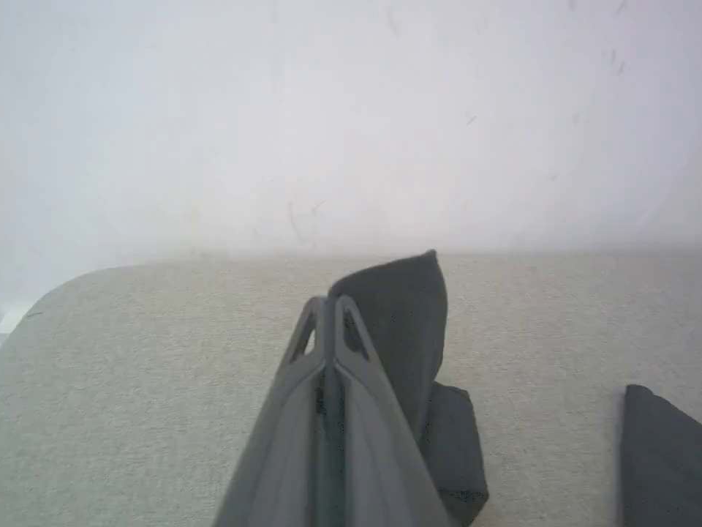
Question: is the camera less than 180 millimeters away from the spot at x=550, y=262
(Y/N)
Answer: N

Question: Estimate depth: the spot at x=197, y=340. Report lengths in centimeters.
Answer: It's roughly 32.5 centimeters from the lens.

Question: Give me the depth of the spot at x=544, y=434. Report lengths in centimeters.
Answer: Roughly 26.4 centimeters from the viewpoint.

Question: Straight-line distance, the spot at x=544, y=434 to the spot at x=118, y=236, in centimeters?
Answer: 58.0 centimeters

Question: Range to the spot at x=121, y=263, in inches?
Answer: That's 22.0 inches.

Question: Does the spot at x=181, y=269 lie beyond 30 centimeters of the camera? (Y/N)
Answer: Y

